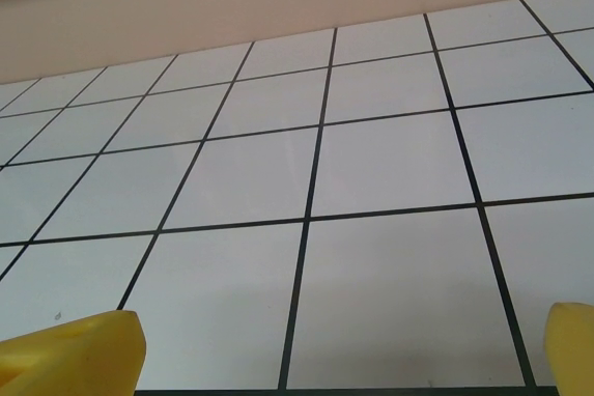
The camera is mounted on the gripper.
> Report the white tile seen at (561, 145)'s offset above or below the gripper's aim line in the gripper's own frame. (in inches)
Down: 1 in.
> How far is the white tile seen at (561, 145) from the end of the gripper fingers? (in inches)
About 9 in.
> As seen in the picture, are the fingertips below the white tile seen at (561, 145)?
Yes.
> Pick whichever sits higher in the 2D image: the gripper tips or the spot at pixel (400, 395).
The gripper tips.
